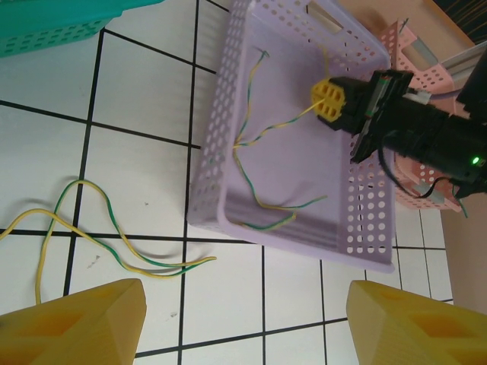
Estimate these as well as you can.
How far does the arm still need to advance before the fingertips are even with the teal basket at (33,24)? [centimetres] Format: JSON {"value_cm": 11.9}
How far does the arm still need to advance before the fingertips are even with the lilac basket at (300,163)? [centimetres] Format: JSON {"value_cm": 31.6}
lateral delta fingertips to the teal basket at (33,24)
[centimetres] Format: JSON Use signs: + is left. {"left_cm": 11.9}
To point my fingers straight at the teal basket at (33,24), up or down in my image? Format: JSON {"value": "up"}
Left or right: which way must the jaws travel to line up with the lilac basket at (300,163)? Format: JSON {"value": "right"}
